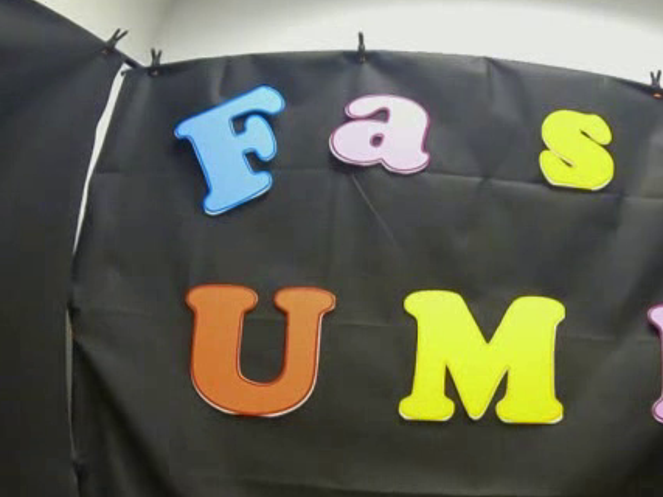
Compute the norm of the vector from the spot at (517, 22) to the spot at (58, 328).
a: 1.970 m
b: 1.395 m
b

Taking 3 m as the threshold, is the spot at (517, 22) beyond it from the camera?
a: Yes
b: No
b

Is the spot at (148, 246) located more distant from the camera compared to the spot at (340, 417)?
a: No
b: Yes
b

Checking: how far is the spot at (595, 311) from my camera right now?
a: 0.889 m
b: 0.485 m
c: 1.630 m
a

